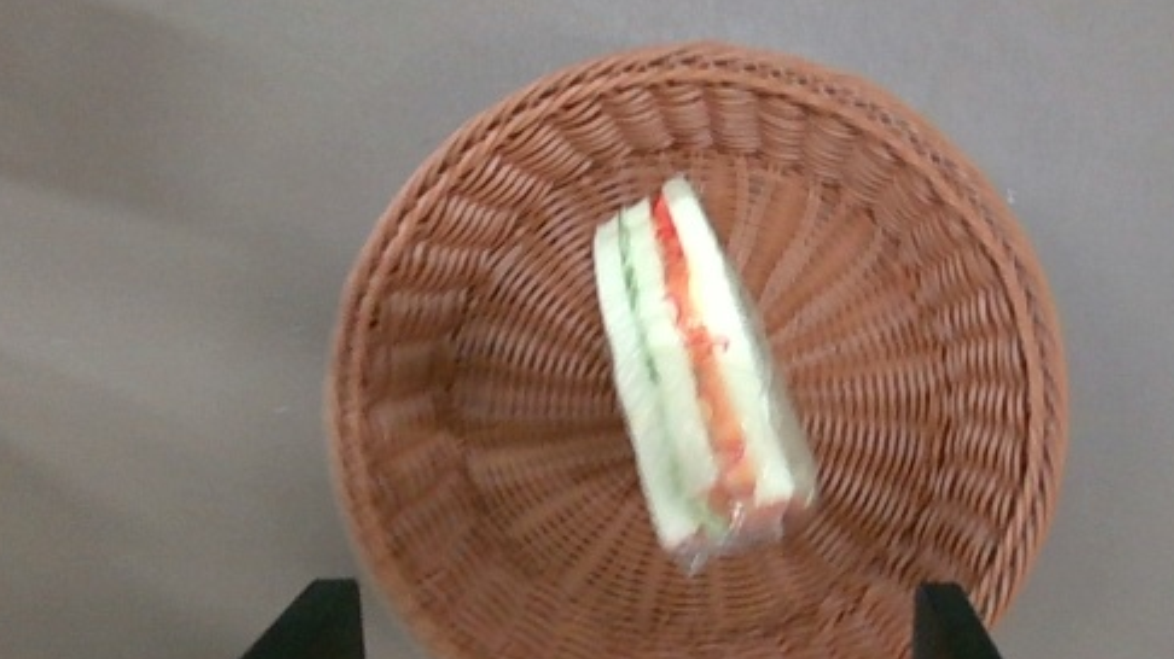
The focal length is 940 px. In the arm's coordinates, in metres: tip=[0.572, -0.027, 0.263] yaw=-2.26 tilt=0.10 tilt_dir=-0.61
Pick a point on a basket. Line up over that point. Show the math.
Basket: pixel (481, 428)
Where the gripper would land: (678, 428)
Gap right in the image ≈ -0.092 m
Gap up in the image ≈ -0.021 m
Image right, in the arm's axes = (cos(yaw), sin(yaw)) = (cos(-2.26), sin(-2.26)) = (-0.636, -0.772)
Image up, in the arm's axes = (-sin(yaw), cos(yaw)) = (0.772, -0.636)
Move = gap right × image right + gap up × image up = -0.092 × (-0.636, -0.772) + (-0.021) × (0.772, -0.636) = (0.042, 0.084) m
Target = tip + move = (0.572, -0.027) + (0.042, 0.084) = (0.614, 0.057) m
Length of the move = √(0.042² + 0.084²) = 0.094 m
Lined up already (within 0.02 m)? 0.094 ≥ 0.02, so no
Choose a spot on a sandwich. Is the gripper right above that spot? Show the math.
Sandwich: pixel (696, 372)
Where the gripper would land: (678, 428)
Gap right in the image ≈ 0.006 m
Gap up in the image ≈ 0.016 m
Image right, in the arm's axes = (cos(yaw), sin(yaw)) = (cos(-2.26), sin(-2.26)) = (-0.636, -0.772)
Image up, in the arm's axes = (-sin(yaw), cos(yaw)) = (0.772, -0.636)
Move = gap right × image right + gap up × image up = 0.006 × (-0.636, -0.772) + 0.016 × (0.772, -0.636) = (0.009, -0.015) m
Target = tip + move = (0.572, -0.027) + (0.009, -0.015) = (0.581, -0.042) m
Length of the move = √(0.009² + (-0.015)²) = 0.017 m
Lined up (within 0.02 m)? 0.017 < 0.02, so yes
